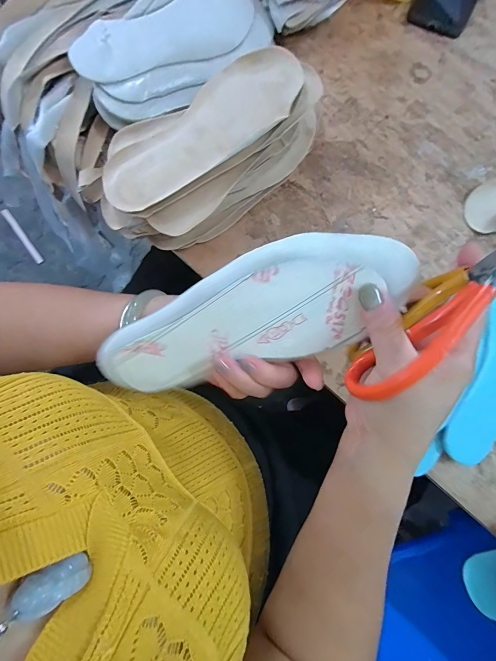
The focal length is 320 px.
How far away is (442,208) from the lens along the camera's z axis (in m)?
0.387

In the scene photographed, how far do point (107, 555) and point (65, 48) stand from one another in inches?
20.43

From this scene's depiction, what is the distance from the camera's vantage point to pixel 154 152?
1.104 ft

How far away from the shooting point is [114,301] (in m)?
0.305

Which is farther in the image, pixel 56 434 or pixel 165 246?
pixel 165 246

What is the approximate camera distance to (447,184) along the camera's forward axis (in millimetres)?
393

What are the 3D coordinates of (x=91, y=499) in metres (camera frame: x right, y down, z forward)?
(-0.094, 0.101, 0.192)

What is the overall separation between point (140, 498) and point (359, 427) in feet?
0.520

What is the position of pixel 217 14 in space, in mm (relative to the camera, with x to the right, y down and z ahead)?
(-37, -393, 399)

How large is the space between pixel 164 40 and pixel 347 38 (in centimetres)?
25.0

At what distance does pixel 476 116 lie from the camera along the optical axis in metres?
0.409

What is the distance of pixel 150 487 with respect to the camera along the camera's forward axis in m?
0.229

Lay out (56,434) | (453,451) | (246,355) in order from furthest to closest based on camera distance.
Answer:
(453,451), (246,355), (56,434)

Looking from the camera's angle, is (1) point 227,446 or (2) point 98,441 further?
(1) point 227,446

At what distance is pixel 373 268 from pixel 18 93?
0.475 meters

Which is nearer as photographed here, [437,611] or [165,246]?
[165,246]

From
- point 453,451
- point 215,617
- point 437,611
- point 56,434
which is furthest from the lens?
point 437,611

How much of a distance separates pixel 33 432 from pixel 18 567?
0.228ft

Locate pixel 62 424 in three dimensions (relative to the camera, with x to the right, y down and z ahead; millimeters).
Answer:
(-122, 62, 211)

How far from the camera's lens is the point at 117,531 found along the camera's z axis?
182 mm

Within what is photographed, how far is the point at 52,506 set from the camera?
18.0 centimetres

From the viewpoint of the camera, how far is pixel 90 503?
19.0 centimetres

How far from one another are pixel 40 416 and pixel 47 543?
73mm
